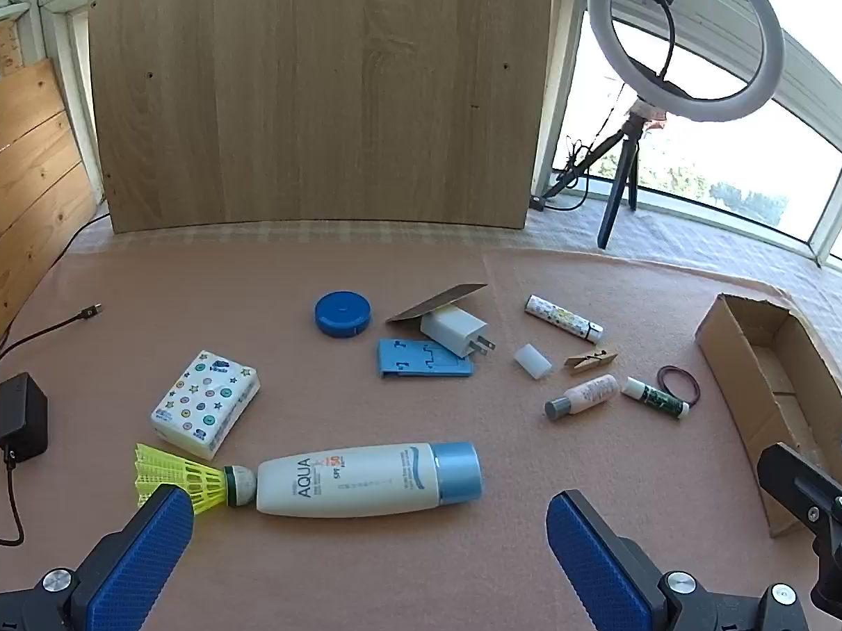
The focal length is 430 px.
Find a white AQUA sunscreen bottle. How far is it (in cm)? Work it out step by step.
Position in the image: (370, 478)
Edge pixels: (246, 495), (481, 469)
Apparent span = √((481 - 246)² + (495 - 469)²) = 236 px
Physical span ≈ 15.0 cm
Distance from the camera = focal length × physical span / apparent span = 430 × 15.0 / 236 = 27.3 cm
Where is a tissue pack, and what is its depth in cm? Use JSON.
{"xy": [204, 398], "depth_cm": 28.6}
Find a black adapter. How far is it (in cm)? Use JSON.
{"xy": [19, 420], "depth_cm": 25.3}
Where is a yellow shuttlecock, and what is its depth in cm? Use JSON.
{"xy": [189, 478], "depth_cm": 23.7}
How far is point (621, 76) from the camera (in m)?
0.375
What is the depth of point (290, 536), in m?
0.253
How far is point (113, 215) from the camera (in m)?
0.475
